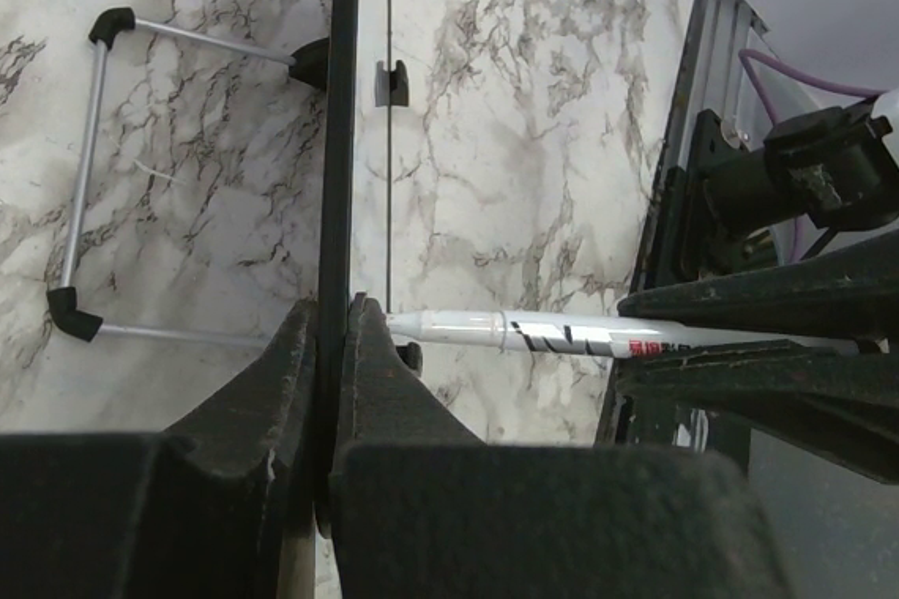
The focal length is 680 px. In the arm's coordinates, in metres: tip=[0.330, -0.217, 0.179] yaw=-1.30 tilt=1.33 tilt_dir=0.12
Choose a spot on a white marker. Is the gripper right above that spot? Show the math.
White marker: at (541, 331)
Where the gripper would land: (140, 416)
Error right in the picture: about 0.051 m
Error up in the picture: about 0.000 m
Picture right, in the arm's axes = (cos(yaw), sin(yaw)) = (cos(-1.30), sin(-1.30)) = (0.267, -0.964)
Picture up, in the arm's axes = (-sin(yaw), cos(yaw)) = (0.964, 0.267)
Move = error right * picture right + error up * picture up = 0.051 * (0.267, -0.964) + 0.000 * (0.964, 0.267) = (0.014, -0.049) m
Target = tip + move = (0.330, -0.217) + (0.014, -0.049) = (0.344, -0.266) m
Length of the move = sqrt(0.014^2 + (-0.049)^2) = 0.051 m
Lined up (within 0.02 m)? 0.051 >= 0.02, so no
